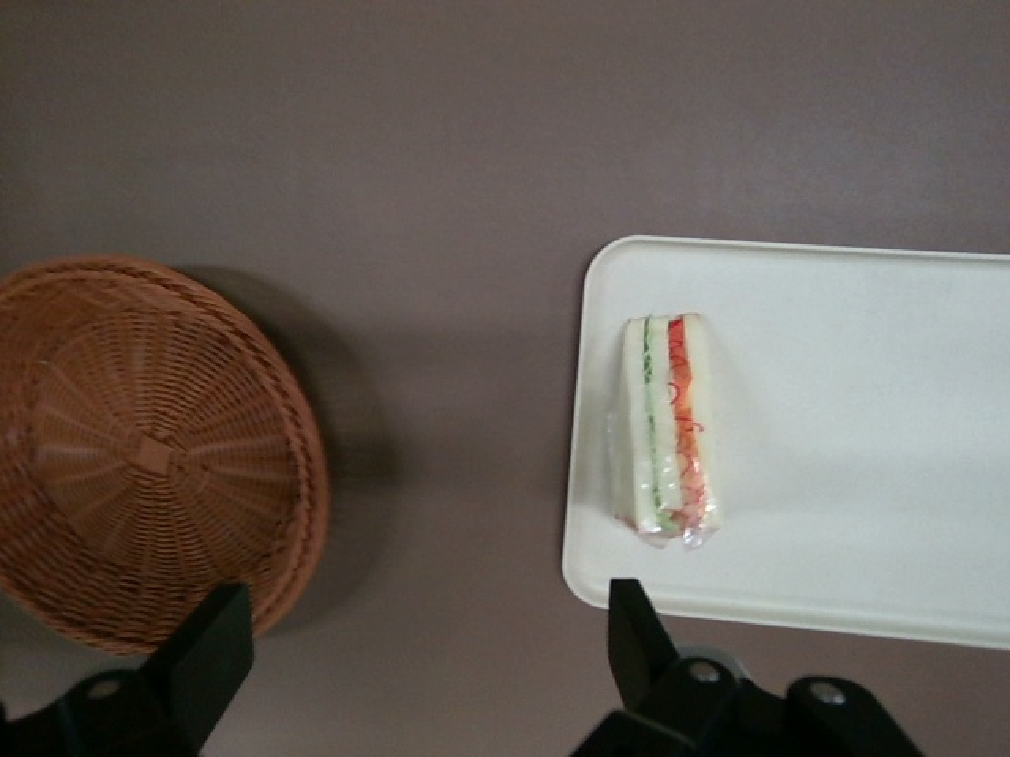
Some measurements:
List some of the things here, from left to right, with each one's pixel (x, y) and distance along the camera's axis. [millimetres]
1. brown wicker basket: [158, 451], 456 mm
2. wrapped sandwich: [660, 431], 387 mm
3. white tray: [862, 396], 408 mm

